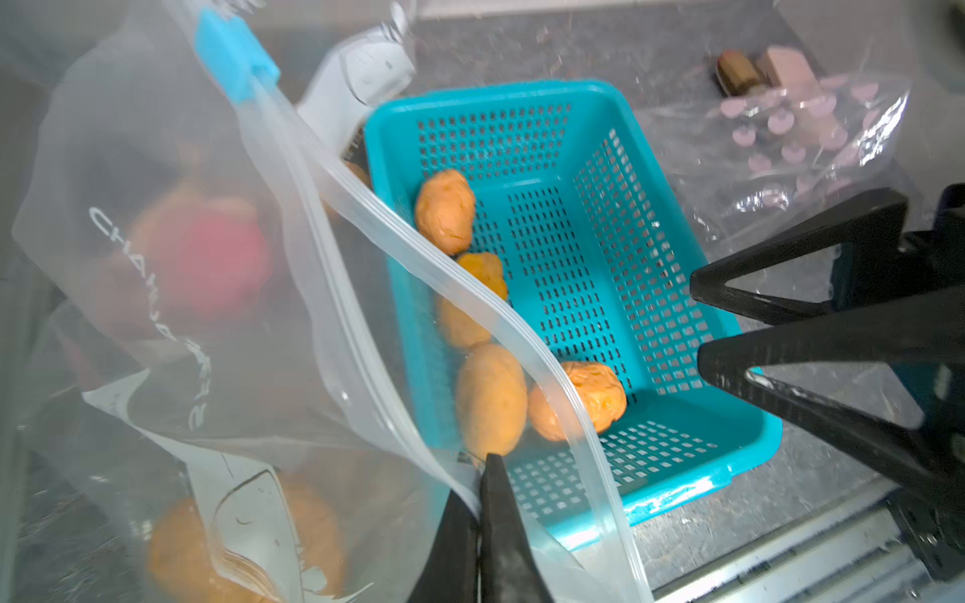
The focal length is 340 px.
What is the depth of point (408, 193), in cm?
37.0
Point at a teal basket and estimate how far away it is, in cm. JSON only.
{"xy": [581, 222], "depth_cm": 40.8}
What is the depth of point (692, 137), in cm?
43.9
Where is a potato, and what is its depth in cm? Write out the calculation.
Position in the image: (447, 199)
Endpoints: (414, 212), (475, 212)
Span in the image = 475 - 414 = 61 px
Actual span: about 6.2 cm
Depth = focal length * actual span / span in the image = 340 * 6.2 / 61 = 34.6 cm
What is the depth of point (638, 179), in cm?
33.0
